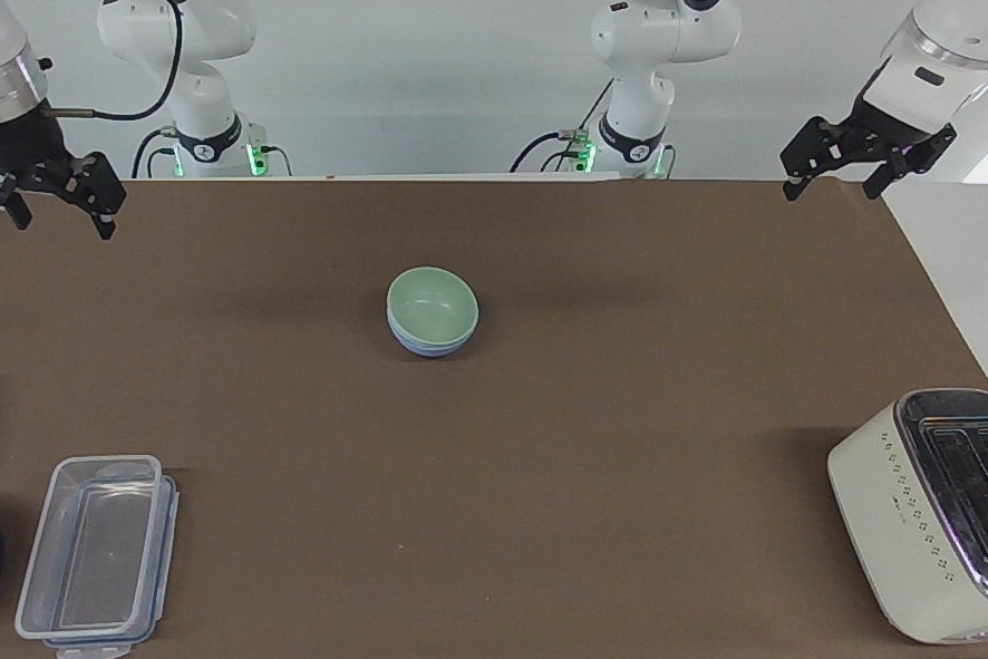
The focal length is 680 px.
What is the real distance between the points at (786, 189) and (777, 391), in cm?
39.8
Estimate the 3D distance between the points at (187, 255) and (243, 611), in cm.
58.0
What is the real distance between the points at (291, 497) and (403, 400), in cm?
20.5
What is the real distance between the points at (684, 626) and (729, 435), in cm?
27.6
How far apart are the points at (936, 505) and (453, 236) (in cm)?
74.4
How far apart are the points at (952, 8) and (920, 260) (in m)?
0.783
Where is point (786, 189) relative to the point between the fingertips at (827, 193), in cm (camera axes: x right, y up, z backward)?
-5.6, 0.1, 2.0
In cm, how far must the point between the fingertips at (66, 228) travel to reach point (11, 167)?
12.7
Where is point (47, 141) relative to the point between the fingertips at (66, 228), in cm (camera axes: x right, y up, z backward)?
4.4, 6.3, 11.7
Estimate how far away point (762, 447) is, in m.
0.952
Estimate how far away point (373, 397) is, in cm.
99.0
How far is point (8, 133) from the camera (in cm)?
58.2
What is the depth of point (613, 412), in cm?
98.7
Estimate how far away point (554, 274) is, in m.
1.131
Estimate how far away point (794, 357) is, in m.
1.042
